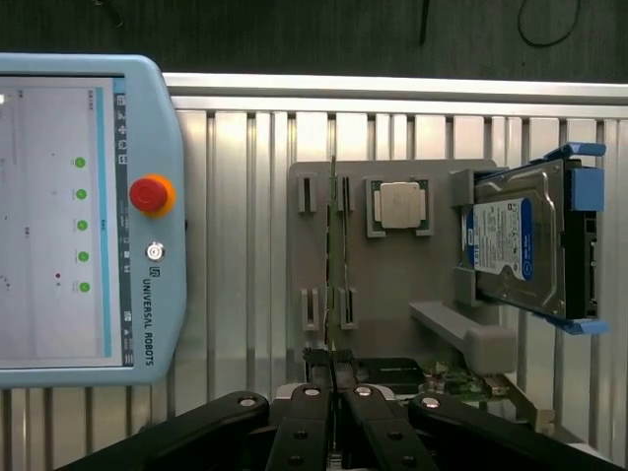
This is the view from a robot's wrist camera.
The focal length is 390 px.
The depth of the point at column 389, row 100 is 15.4 inches.
From the point at column 333, row 69 to the point at column 32, row 365 it is 45.1 inches.
Between the point at column 32, row 365 and the point at column 101, row 19, the nearer to the camera turns out to be the point at column 32, row 365.
From the camera's viewpoint, the farther of the point at column 612, row 236 and the point at column 333, row 69 is the point at column 333, row 69.
The direct distance between the point at column 612, row 236 and the point at column 105, row 332 works out to 20.2 inches.
Between the point at column 391, row 73 and the point at column 105, row 332, the one more in the foreground is the point at column 105, row 332.
